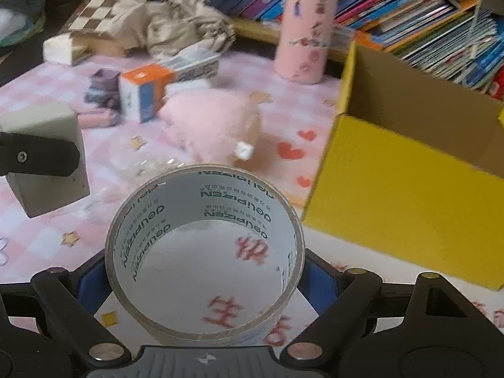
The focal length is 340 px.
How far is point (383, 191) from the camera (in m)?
0.239
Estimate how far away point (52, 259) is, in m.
0.257
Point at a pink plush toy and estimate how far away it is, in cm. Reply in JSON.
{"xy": [217, 124], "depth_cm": 30.9}
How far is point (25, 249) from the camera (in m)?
0.261
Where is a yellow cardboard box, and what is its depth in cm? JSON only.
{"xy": [432, 177], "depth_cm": 21.0}
